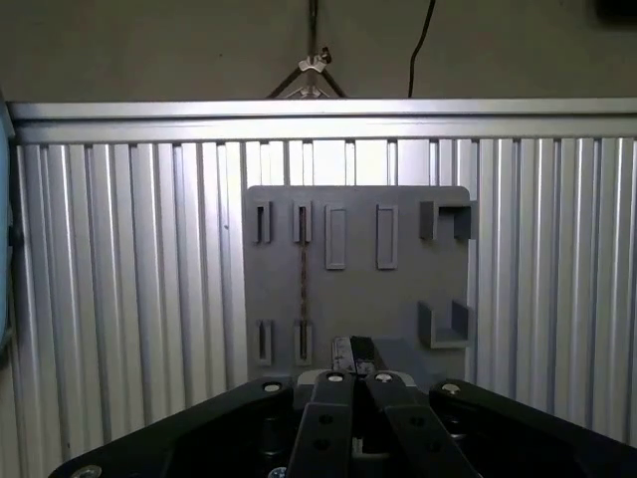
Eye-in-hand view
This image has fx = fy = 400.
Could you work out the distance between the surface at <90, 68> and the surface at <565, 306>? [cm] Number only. 123.2
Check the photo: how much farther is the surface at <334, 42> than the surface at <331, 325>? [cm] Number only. 71.9
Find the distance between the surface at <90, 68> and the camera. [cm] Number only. 106.6
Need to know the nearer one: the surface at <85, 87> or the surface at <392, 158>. surface at <392, 158>
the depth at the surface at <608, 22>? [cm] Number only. 112.0
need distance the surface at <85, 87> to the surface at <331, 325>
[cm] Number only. 108.3
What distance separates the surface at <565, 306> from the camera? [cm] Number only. 38.0
